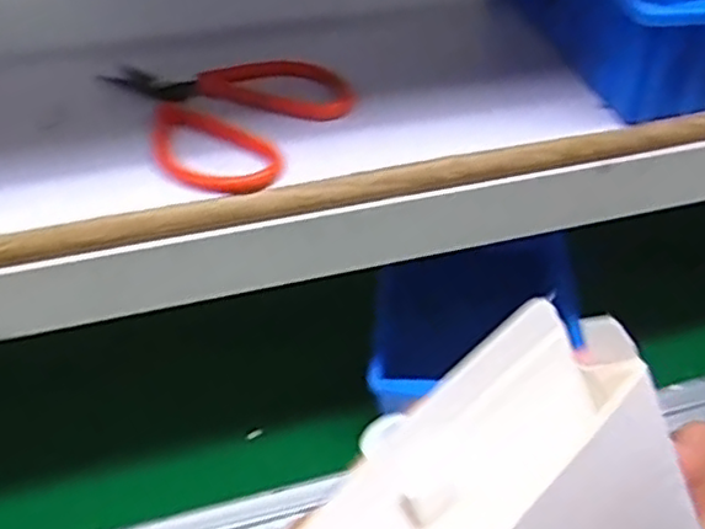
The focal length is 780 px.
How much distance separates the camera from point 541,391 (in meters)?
0.144

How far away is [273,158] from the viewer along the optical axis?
34.5cm

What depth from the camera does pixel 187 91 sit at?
395mm

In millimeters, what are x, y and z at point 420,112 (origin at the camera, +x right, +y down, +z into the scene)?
(38, -85, 429)

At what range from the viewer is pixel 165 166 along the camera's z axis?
1.128 feet

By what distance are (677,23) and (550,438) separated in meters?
0.242

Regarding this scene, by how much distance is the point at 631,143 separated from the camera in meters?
0.361

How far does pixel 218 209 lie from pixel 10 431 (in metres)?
0.306

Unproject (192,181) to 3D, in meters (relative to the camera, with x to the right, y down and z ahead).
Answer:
(-0.069, -0.037, 0.342)

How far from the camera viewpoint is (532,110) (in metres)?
0.394

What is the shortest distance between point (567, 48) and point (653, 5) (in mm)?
75

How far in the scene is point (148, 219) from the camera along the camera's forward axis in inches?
13.03

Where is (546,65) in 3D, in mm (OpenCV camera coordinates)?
(103, -106, 400)

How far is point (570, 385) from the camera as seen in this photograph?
145 mm

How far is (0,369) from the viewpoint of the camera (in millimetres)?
548
